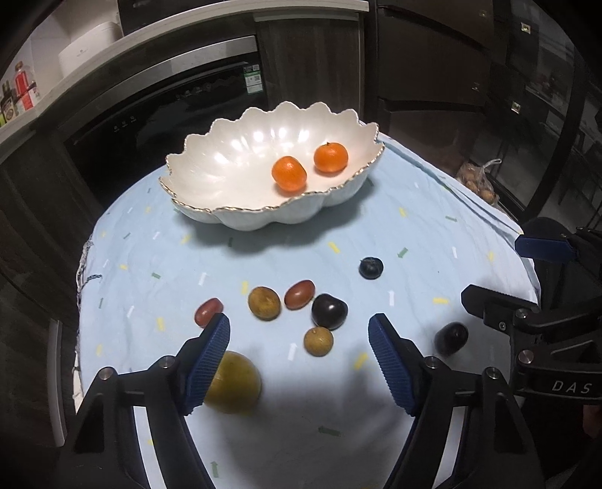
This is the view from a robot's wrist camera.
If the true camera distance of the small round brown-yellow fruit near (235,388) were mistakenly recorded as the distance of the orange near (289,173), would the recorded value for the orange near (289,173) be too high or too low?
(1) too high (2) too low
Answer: 2
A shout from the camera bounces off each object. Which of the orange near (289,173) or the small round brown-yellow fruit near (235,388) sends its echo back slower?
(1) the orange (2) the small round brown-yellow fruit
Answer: 1
